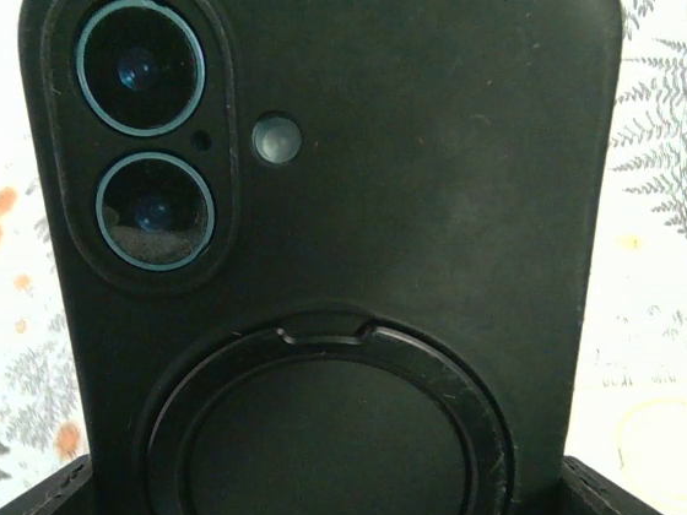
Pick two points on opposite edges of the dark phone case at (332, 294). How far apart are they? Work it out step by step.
Real size: about 7.0 cm
Edges: (64, 294), (584, 294)
Size in the image = 584 - 64 = 520 px
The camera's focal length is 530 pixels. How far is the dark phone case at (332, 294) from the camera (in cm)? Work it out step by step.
Distance from the camera = focal length * real size / size in the image = 530 * 7.0 / 520 = 7.1 cm
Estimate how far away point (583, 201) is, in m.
0.068
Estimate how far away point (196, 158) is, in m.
0.065
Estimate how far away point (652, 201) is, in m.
0.335
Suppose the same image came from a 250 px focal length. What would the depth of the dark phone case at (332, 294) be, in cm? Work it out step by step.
Distance from the camera = focal length * real size / size in the image = 250 * 7.0 / 520 = 3.4 cm
